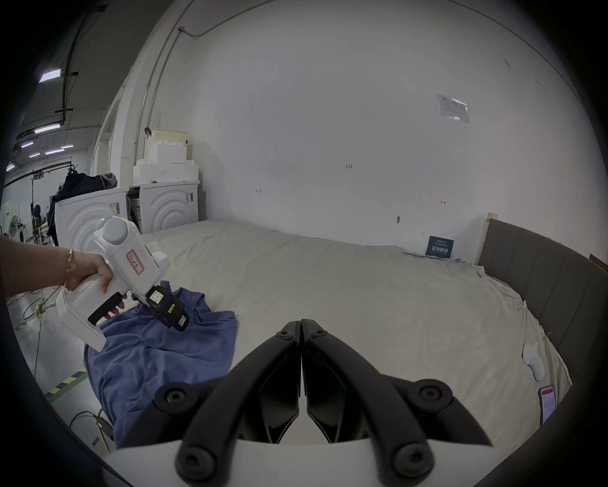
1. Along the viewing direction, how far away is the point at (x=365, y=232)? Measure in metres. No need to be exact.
1.07 m
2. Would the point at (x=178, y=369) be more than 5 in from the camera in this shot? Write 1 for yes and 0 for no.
1
